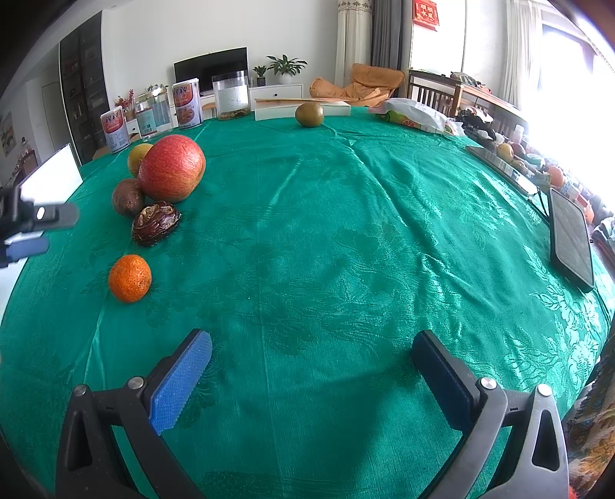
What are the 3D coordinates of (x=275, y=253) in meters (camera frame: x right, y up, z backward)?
(-0.024, 0.007, -0.155)

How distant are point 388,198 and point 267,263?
0.13 meters

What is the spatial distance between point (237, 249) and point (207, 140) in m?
0.30

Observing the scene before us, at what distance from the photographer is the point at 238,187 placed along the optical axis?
0.711 ft

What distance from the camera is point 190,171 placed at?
0.590 ft

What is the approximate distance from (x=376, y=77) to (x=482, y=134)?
179.9cm

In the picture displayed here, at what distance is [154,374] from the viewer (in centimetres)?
6.5

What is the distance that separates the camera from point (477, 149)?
34.1cm

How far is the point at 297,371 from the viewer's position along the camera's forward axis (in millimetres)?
104

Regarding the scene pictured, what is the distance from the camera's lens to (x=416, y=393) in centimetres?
9.3

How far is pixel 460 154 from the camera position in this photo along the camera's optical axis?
1.060 ft

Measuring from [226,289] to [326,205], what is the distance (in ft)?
0.35

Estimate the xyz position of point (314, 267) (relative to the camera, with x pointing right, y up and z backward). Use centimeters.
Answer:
(0.2, -0.2, -14.7)

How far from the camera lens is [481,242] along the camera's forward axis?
6.53 inches

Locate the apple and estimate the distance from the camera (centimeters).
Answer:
[172,168], 16.7 centimeters

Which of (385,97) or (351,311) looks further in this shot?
(385,97)

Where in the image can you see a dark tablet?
[571,238]

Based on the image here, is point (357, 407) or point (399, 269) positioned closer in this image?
point (357, 407)

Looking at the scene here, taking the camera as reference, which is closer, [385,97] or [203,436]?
[203,436]
